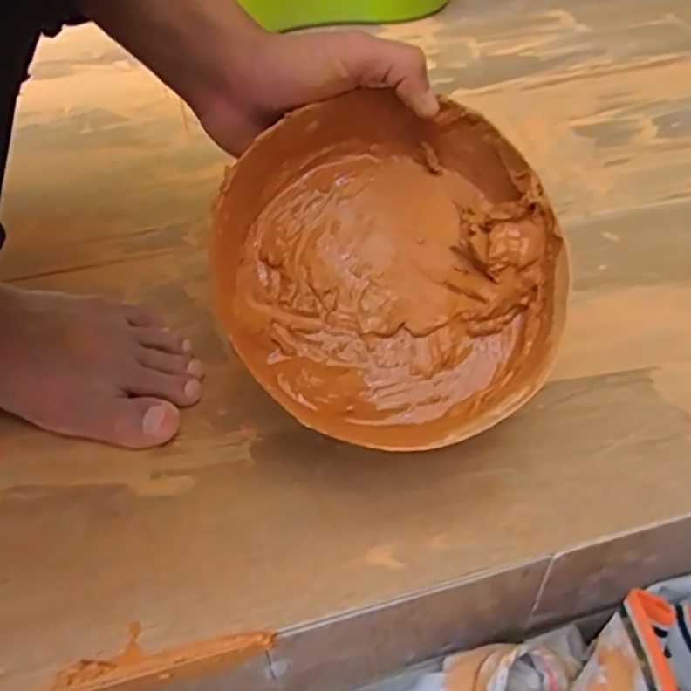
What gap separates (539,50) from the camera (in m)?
0.78

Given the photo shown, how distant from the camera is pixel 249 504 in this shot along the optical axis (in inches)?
14.05

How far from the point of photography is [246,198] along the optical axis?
0.35 m

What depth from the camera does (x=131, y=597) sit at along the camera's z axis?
1.059 ft

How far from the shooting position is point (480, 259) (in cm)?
35.4

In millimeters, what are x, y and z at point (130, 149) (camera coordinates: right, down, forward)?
(-200, -182, 615)

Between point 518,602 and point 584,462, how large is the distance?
86 mm

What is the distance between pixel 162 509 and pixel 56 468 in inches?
2.77

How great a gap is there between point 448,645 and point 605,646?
3.54 inches

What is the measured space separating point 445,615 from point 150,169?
452mm

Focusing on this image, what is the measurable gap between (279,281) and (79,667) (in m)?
0.21

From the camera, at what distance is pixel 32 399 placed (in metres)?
0.37

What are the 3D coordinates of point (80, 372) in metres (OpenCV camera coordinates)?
(-0.153, 0.015, 0.381)

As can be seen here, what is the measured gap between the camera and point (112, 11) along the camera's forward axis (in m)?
0.35

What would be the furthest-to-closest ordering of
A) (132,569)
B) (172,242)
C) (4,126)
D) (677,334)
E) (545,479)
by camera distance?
(172,242) → (677,334) → (545,479) → (132,569) → (4,126)

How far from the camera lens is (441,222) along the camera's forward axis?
37.8 cm

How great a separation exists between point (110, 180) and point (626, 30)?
65.9 cm

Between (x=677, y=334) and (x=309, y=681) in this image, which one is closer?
(x=309, y=681)

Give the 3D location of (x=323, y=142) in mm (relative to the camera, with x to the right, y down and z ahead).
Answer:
(-12, -114, 370)

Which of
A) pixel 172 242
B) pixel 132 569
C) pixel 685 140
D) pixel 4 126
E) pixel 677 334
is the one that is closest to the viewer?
pixel 4 126

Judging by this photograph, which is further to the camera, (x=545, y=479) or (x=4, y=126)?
(x=545, y=479)

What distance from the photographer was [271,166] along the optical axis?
1.182 ft

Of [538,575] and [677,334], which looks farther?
[677,334]
